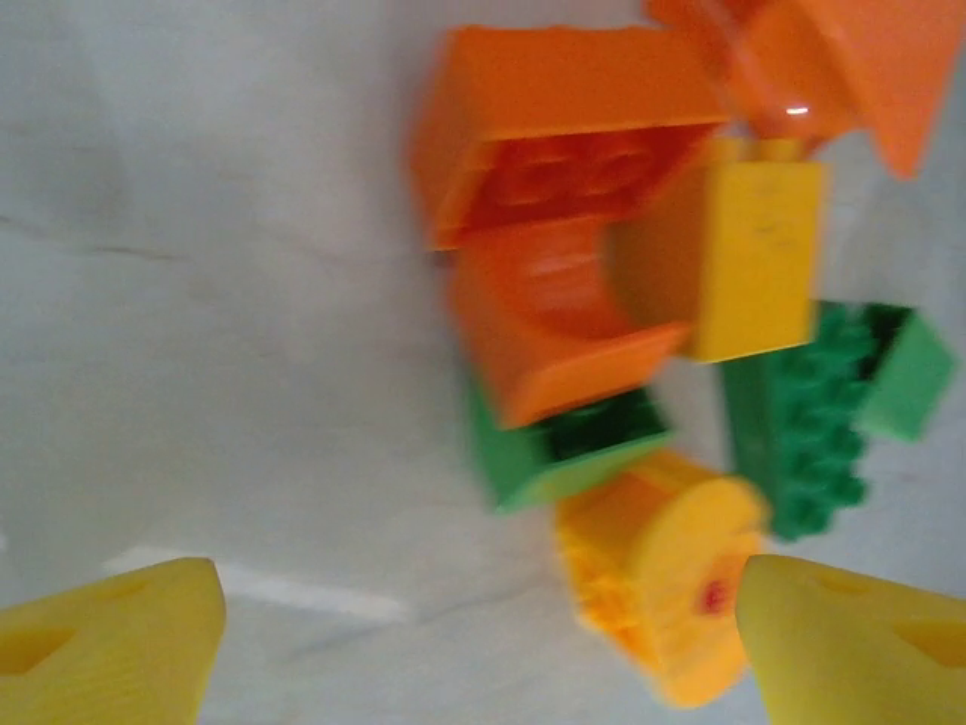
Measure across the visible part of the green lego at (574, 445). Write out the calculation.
True size: about 3.9 cm
Edges: (473, 445), (660, 445)
Size in the image = 660 - 473 = 187 px
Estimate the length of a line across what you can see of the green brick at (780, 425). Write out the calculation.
True size: about 3.2 cm
Edges: (733, 433), (855, 414)
Size in the image = sqrt((855 - 733)^2 + (433 - 414)^2) = 123 px
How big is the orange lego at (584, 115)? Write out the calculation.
True size: about 5.2 cm
Edges: (411, 146), (714, 92)
Size in the image = sqrt((714 - 411)^2 + (146 - 92)^2) = 308 px
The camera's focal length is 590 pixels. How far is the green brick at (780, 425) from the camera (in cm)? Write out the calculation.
Distance from the camera = focal length * true size / size in the image = 590 * 3.2 / 123 = 15.3 cm
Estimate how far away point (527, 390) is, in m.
0.10
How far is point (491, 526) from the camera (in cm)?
14.2
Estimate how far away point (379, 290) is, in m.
0.12
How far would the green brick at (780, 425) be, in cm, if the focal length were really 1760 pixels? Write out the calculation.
Distance from the camera = focal length * true size / size in the image = 1760 * 3.2 / 123 = 45.8 cm
